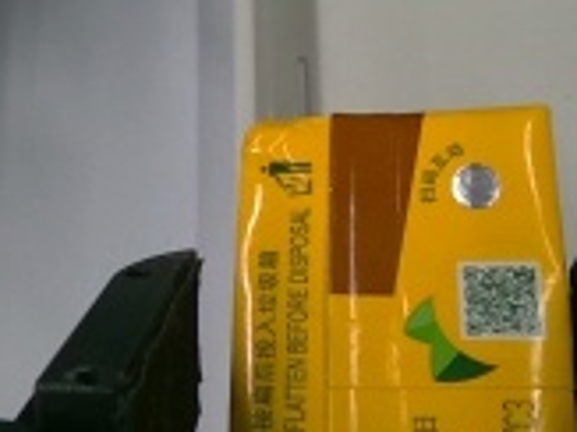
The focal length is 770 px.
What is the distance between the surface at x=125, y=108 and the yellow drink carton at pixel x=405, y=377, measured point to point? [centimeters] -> approx 17.0 centimeters
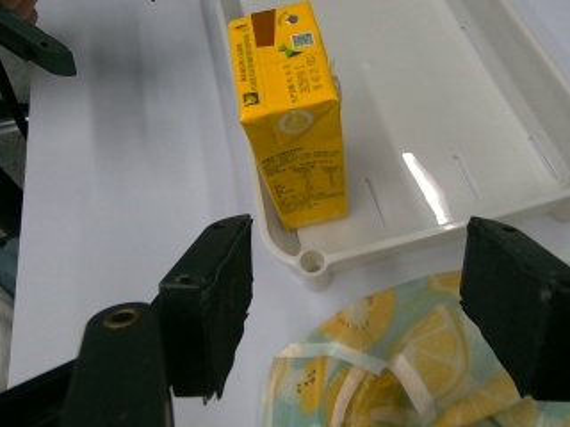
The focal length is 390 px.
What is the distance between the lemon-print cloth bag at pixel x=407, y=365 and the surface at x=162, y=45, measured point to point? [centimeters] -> approx 32.1 centimeters
